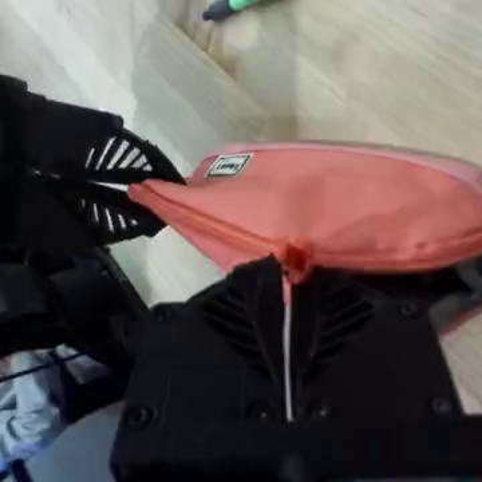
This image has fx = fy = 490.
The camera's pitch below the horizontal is 37 degrees.
